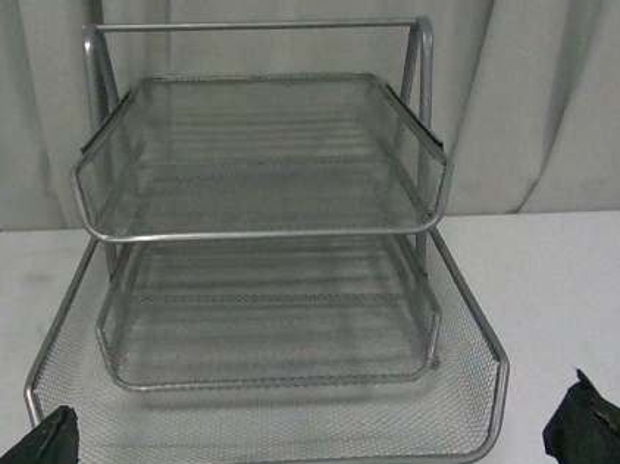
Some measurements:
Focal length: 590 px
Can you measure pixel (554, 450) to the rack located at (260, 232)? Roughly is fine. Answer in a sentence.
That's roughly 11 inches.
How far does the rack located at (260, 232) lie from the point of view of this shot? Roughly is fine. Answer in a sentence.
It's roughly 15 inches from the lens.
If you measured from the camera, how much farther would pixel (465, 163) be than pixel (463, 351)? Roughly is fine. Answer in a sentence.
Pixel (465, 163) sits 15 inches further back.
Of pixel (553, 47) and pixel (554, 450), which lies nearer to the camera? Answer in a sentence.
Pixel (554, 450) is the nearer one.
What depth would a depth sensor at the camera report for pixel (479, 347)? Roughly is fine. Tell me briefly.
Depth: 14 inches.
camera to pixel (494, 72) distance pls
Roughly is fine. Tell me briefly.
Estimated at 27 inches.
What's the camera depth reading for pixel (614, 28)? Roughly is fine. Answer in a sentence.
I'd estimate 26 inches.
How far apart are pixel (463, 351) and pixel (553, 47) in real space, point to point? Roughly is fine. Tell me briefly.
Estimated: 18 inches.
